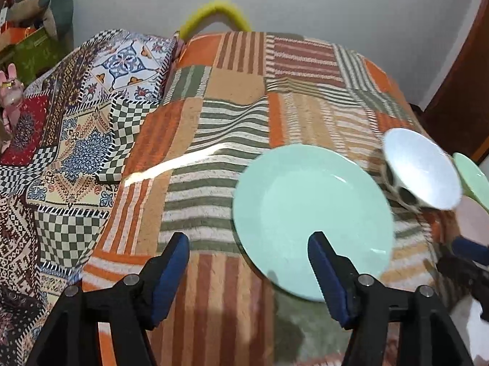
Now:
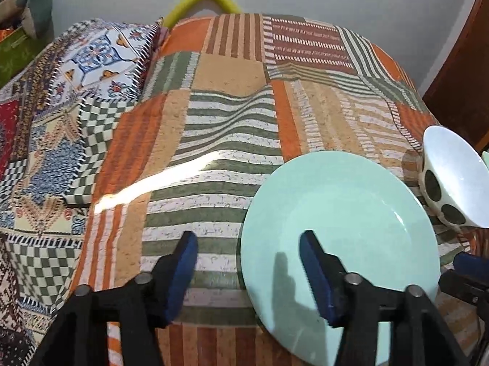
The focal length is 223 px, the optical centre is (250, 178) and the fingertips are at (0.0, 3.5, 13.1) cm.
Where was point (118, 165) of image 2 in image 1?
[144, 152]
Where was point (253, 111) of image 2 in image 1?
[251, 116]
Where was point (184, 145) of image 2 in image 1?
[197, 139]
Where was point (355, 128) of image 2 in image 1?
[331, 130]
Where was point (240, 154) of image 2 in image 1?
[238, 145]
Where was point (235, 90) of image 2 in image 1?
[239, 99]
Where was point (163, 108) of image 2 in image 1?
[181, 111]
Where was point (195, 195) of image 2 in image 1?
[205, 170]
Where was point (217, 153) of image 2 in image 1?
[222, 144]
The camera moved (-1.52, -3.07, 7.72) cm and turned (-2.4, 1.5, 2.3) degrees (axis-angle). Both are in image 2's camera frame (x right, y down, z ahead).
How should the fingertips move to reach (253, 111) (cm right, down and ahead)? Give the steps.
Match in image 1: (251, 116)
Lens distortion: small
Without the rotation = (251, 116) rotated by (2.4, -1.5, -2.3) degrees = (242, 106)
Shift in x = 242 - 253 = -11 px
Pixels from centre = 242 - 250 = -8 px
Depth = (focal length * move right - pixels from centre * move ahead) / shift = (223 * (-1.52) - (-8) * 7.72) / (-11) = (-338.96 - (-61.76)) / (-11) = -277.2 / (-11) = 25.2 cm
Right of the camera ~ 0.4 cm
Down from the camera ~ -7.9 cm
Offset = (right, down, depth) - fingertips = (0.4, -7.9, 25.2) - (0.0, 3.5, 13.1) = (0.4, -11.4, 12.1) cm
Is that point where the fingertips would close? no
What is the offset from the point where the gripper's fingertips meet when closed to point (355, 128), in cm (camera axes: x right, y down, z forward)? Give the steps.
Match in image 1: (331, 130)
Lens distortion: too large to triangulate
Depth by eye ~ 24.8 cm
Right of the camera ~ 12.9 cm
Down from the camera ~ -6.2 cm
Offset = (right, down, depth) - fingertips = (12.9, -6.2, 24.8) - (0.0, 3.5, 13.1) = (12.9, -9.7, 11.7) cm
Is that point where the fingertips would close? no
